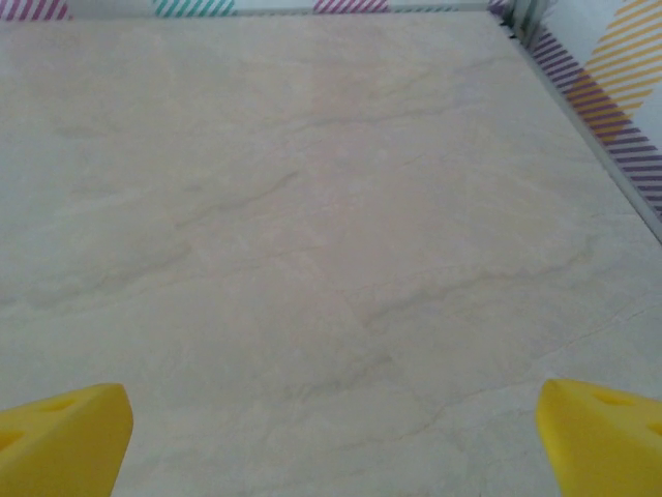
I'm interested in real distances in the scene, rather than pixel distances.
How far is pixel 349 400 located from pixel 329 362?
0.022 metres

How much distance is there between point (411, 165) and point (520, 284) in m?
0.119

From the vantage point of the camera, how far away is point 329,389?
210 millimetres

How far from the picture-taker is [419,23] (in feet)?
1.458

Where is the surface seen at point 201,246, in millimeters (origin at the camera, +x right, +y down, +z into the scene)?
(-80, -2, 259)

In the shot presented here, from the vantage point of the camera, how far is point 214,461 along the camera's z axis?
188 mm

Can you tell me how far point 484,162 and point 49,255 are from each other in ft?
1.022

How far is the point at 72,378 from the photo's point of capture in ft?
0.680

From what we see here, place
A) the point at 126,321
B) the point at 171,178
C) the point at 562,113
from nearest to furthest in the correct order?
the point at 126,321
the point at 171,178
the point at 562,113

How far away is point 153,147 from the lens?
0.311 meters

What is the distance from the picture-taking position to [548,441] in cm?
9.0

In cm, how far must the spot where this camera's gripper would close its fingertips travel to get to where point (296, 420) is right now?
11.9

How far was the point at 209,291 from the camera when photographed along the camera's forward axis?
240mm

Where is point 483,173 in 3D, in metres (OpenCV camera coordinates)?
(0.120, -0.058, 0.309)

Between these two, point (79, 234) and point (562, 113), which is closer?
point (79, 234)

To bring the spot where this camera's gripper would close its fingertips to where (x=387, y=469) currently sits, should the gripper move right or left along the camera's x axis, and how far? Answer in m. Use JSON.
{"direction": "right", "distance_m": 0.027}

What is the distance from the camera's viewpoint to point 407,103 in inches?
14.05

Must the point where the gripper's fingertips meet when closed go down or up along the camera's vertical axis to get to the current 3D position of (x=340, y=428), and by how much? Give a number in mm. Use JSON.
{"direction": "down", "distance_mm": 52}

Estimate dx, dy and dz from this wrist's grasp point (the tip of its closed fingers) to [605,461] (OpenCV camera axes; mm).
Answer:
(48, 3, -21)

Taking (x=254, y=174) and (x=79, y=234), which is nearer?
(x=79, y=234)

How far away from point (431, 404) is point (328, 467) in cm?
6.1

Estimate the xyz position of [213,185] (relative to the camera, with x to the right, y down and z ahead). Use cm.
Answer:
(-8.0, -4.6, 29.0)

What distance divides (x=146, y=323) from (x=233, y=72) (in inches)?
9.92

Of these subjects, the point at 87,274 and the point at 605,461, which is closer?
the point at 605,461

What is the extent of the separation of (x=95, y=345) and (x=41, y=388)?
0.030 m

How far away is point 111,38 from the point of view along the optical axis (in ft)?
1.317

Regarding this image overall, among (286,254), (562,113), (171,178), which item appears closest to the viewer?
(286,254)
